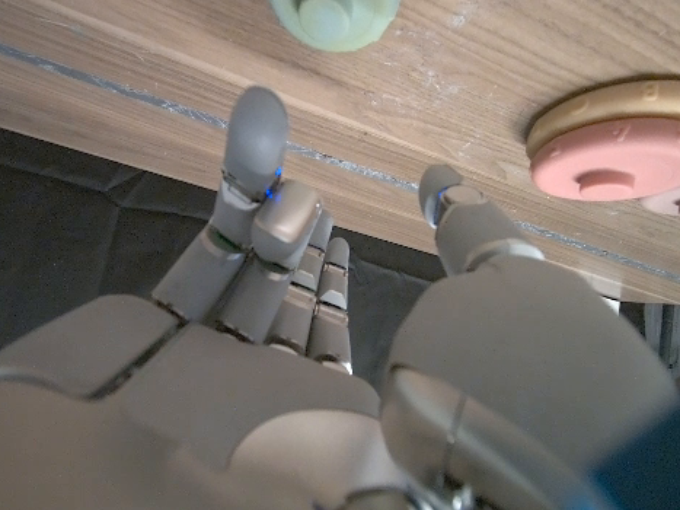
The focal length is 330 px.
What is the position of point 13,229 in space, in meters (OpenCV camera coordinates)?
(-0.489, -0.035, 0.447)

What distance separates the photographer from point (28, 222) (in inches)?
17.90

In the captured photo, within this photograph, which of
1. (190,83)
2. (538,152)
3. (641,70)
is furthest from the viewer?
(190,83)

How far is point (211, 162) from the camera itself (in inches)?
16.79

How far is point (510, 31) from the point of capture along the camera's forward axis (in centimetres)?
17.7

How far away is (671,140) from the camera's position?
188mm

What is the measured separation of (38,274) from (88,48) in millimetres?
376

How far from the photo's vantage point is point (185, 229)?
0.531m

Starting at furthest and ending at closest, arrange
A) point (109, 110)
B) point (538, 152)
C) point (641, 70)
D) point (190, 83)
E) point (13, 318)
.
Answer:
point (13, 318) → point (109, 110) → point (190, 83) → point (538, 152) → point (641, 70)

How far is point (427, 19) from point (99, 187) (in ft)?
1.745

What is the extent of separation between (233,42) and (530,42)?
0.174 meters

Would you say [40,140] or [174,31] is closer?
[174,31]

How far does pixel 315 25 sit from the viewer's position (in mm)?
158

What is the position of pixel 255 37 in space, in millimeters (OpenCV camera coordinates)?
(-54, -127, 206)

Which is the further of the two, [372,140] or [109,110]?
[109,110]

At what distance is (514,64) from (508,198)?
0.197m

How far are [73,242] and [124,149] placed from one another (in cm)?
16.7

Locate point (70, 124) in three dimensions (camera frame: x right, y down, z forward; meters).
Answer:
(-0.343, -0.153, 0.390)

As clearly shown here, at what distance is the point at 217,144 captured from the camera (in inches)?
14.51

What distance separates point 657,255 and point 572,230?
0.419ft

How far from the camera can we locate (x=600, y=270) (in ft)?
1.891

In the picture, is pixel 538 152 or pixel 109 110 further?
pixel 109 110

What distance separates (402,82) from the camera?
22.6cm
